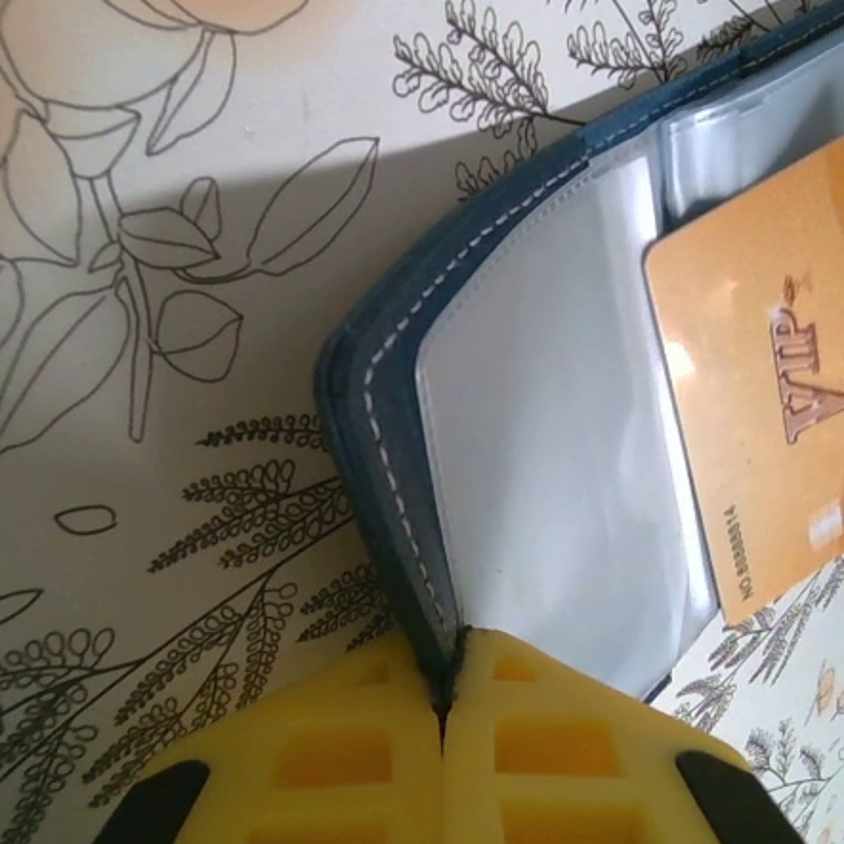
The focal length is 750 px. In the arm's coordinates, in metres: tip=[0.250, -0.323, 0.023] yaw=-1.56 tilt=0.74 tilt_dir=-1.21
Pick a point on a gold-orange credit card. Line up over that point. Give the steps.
Gold-orange credit card: pixel (778, 293)
Where the gripper would land: (398, 644)
Error right in the image ≈ 0.070 m
Error up in the image ≈ 0.043 m
Image right, in the arm's axes = (cos(yaw), sin(yaw)) = (cos(-1.56), sin(-1.56)) = (0.011, -1.000)
Image up, in the arm's axes = (-sin(yaw), cos(yaw)) = (1.000, 0.011)
Move = error right × image right + error up × image up = 0.070 × (0.011, -1.000) + 0.043 × (1.000, 0.011) = (0.044, -0.070) m
Target = tip + move = (0.250, -0.323) + (0.044, -0.070) = (0.294, -0.393) m
Distance to move = √(0.044² + (-0.070)²) = 0.083 m
Lined up before moving (within 0.02 m)? 0.083 ≥ 0.02, so no
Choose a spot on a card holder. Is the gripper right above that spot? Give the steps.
Card holder: pixel (493, 394)
Where the gripper would land: (398, 644)
Error right in the image ≈ 0.011 m
Error up in the image ≈ 0.034 m
Image right, in the arm's axes = (cos(yaw), sin(yaw)) = (cos(-1.56), sin(-1.56)) = (0.011, -1.000)
Image up, in the arm's axes = (-sin(yaw), cos(yaw)) = (1.000, 0.011)
Move = error right × image right + error up × image up = 0.011 × (0.011, -1.000) + 0.034 × (1.000, 0.011) = (0.034, -0.011) m
Target = tip + move = (0.250, -0.323) + (0.034, -0.011) = (0.284, -0.334) m
Distance to move = √(0.034² + (-0.011)²) = 0.036 m
Lined up (within 0.02 m)? 0.036 ≥ 0.02, so no
